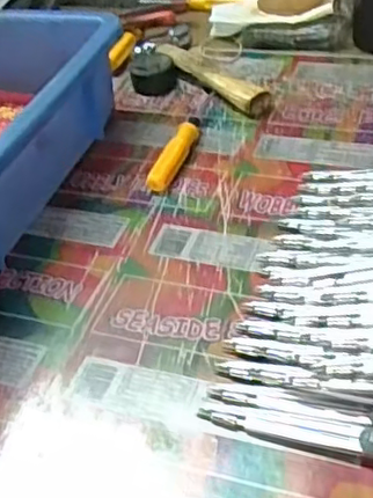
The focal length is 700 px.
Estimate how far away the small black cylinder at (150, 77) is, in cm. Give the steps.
Opposite edges: (129, 74), (177, 74)
True span ~ 4.1 cm
Apparent span = 177 - 129 = 48 px
Depth = focal length * true span / apparent span = 700 * 4.1 / 48 = 59.8 cm
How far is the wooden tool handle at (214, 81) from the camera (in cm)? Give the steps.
Opposite edges: (155, 50), (270, 107)
True span ~ 10.7 cm
Apparent span = sqrt((270 - 155)**2 + (107 - 50)**2) = 128 px
Depth = focal length * true span / apparent span = 700 * 10.7 / 128 = 58.5 cm
